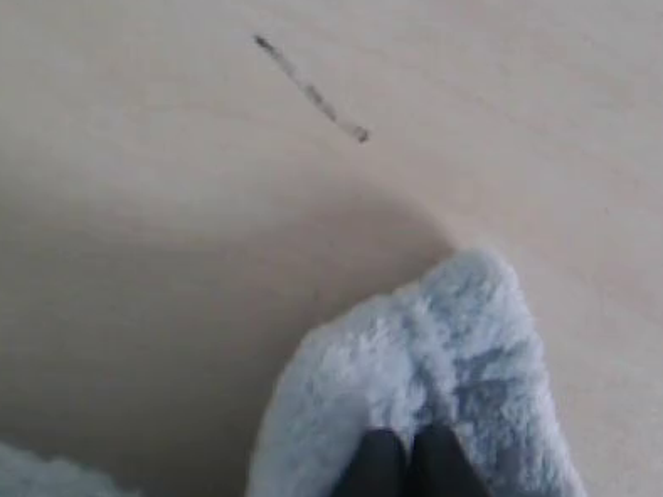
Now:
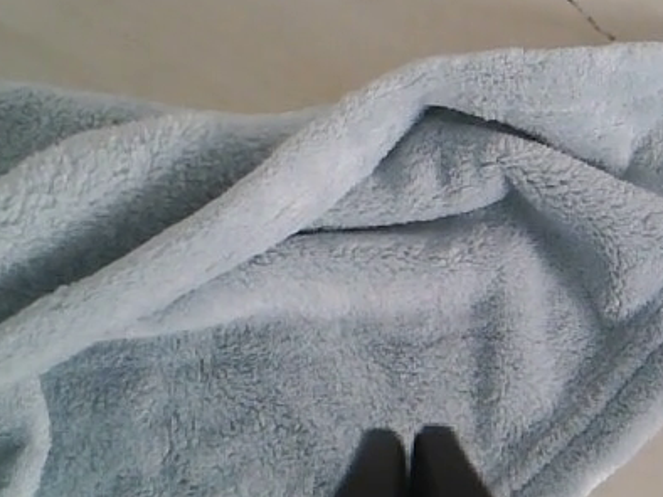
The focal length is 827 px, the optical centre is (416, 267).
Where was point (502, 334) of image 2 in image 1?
out of view
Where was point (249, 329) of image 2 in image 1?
out of view
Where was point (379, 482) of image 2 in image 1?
on the gripper
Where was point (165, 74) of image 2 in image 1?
out of view
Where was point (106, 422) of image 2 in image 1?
out of view
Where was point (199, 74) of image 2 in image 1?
out of view
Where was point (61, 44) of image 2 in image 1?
out of view
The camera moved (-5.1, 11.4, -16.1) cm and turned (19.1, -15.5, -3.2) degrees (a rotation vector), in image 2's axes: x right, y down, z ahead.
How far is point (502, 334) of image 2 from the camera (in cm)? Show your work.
Same point in image 1: out of view, so can't triangulate
Estimated depth: about 26.6 cm
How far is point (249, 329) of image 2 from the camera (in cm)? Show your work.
Same point in image 1: out of view, so can't triangulate
Estimated depth: about 26.2 cm
